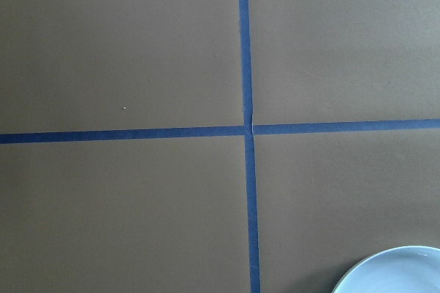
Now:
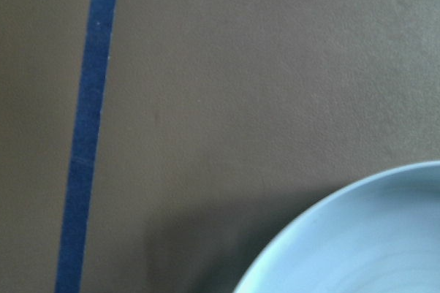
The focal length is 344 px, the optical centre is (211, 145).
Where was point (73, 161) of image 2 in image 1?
[248, 267]
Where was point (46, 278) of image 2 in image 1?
out of view
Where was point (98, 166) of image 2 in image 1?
[258, 267]
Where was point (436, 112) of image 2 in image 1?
[392, 220]
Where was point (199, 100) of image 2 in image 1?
[293, 233]
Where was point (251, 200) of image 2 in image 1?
[322, 270]
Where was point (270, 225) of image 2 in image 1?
[331, 279]
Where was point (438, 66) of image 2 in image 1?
[389, 201]
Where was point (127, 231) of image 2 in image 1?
[274, 291]
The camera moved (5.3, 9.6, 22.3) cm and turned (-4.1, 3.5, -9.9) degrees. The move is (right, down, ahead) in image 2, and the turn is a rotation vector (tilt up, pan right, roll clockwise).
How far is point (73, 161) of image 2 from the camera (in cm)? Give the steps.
In image 1: (248, 267)
Lens distortion: small
Corrected for the turn = (248, 267) rotated by (4.1, -3.5, 9.9) degrees = (208, 242)
Shift in x = 208 − 73 = 135 px
Pixels from centre = 208 − 211 = -3 px
Depth = (focal length × move right − pixels from centre × move ahead) ÷ shift = (344 × 5.3 − (-3) × 22.3) ÷ 135 = (1823.2 − (-66.9)) ÷ 135 = 1890.1 ÷ 135 = 14.0 cm
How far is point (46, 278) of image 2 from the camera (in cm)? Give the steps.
In image 1: out of view, so can't triangulate
Depth by eye ≈ 14.3 cm
